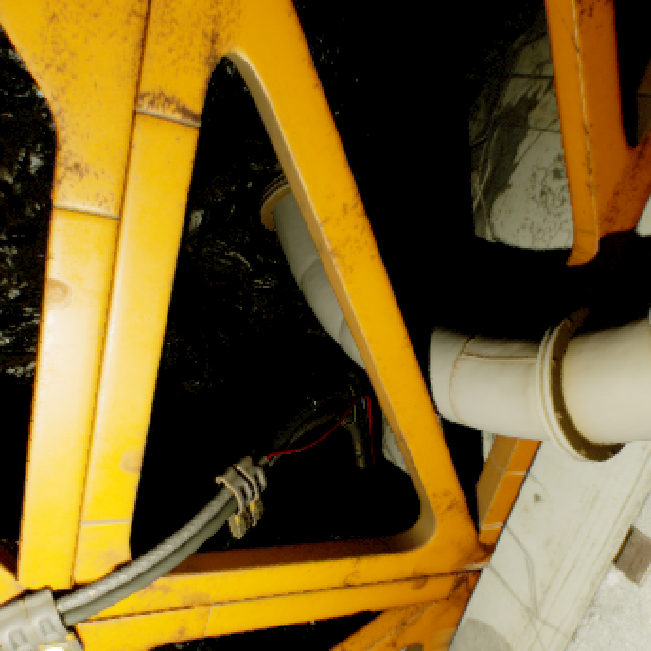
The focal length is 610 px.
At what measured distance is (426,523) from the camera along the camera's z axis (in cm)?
330

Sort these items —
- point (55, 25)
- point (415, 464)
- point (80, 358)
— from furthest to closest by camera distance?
1. point (415, 464)
2. point (80, 358)
3. point (55, 25)

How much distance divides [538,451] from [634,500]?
23.7 inches

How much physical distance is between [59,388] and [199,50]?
1187 mm

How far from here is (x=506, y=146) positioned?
12.6 ft

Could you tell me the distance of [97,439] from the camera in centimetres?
219

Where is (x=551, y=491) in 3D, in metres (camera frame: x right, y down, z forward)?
(1.22, 0.91, 3.22)

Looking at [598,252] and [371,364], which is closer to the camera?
[371,364]

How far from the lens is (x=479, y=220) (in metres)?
3.96

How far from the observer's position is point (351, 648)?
3.43m

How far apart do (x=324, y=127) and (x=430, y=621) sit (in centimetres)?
290

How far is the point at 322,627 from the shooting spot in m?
4.40

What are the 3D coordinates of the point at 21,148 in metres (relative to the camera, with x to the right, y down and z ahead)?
(-1.59, -0.91, 3.23)

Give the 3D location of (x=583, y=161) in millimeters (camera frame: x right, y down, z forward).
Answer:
(1136, -707, 2756)

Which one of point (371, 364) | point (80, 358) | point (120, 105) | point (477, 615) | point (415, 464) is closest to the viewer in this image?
point (120, 105)

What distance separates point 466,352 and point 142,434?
4.72ft

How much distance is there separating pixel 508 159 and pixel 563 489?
1981 mm

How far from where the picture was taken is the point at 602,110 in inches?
104

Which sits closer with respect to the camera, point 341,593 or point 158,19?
point 158,19

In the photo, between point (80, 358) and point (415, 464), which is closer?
point (80, 358)

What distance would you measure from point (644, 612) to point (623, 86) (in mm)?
2475

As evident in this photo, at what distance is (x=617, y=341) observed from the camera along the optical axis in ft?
7.19

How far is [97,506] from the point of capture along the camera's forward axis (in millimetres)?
2287
